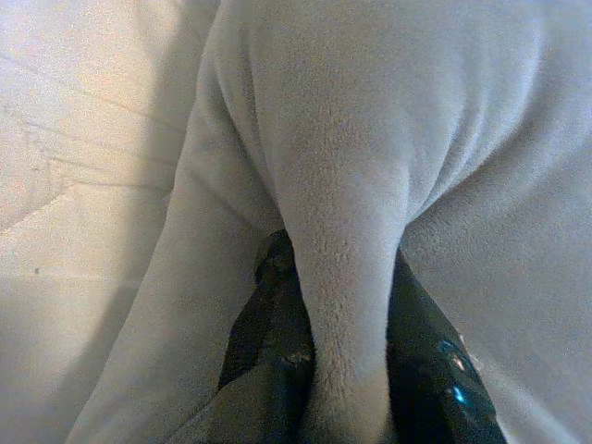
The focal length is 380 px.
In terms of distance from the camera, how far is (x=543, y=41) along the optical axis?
94 millimetres

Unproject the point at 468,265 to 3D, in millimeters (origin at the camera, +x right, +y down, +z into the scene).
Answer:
(44, 11, 98)

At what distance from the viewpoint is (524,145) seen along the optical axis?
3.77 inches

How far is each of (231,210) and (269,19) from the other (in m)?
0.050

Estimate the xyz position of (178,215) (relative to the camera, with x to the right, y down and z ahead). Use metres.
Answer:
(-0.036, -0.003, 0.112)

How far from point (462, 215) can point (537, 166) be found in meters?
0.025

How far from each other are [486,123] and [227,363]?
0.076 meters

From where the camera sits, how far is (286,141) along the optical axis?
70 millimetres

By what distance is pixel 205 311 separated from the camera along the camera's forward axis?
9.6 cm

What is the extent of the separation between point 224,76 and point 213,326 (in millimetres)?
64

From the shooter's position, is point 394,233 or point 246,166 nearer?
point 394,233

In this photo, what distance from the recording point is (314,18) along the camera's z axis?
73 millimetres

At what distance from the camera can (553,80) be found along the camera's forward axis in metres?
0.097

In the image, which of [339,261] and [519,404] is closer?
[339,261]

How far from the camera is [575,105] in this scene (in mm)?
99

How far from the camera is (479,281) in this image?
0.099 metres

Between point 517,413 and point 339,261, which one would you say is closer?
point 339,261

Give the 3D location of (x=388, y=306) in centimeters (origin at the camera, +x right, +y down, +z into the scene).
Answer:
(1.4, 1.3, 6.1)

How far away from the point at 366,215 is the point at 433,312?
0.019 m

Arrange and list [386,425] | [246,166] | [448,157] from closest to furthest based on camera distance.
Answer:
[386,425] < [448,157] < [246,166]

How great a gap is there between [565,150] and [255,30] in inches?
3.38

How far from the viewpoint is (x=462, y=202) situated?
9.4 centimetres

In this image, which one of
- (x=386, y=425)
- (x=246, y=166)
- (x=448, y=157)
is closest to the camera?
(x=386, y=425)
